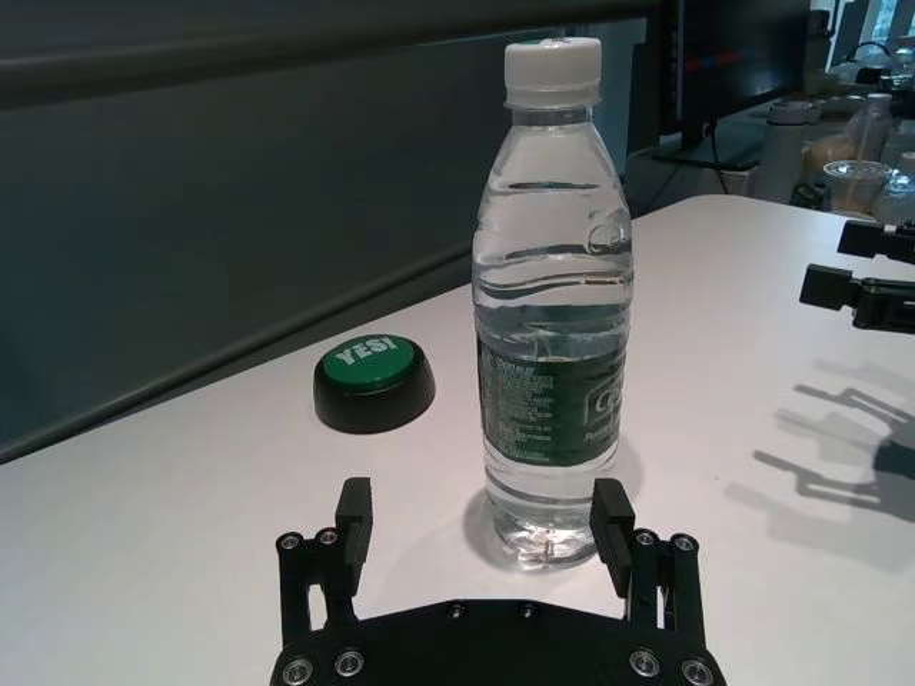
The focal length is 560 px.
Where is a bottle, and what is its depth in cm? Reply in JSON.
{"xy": [554, 239], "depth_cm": 19.5}
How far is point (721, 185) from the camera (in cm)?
100.8
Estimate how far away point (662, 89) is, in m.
0.875
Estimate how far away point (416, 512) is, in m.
0.302
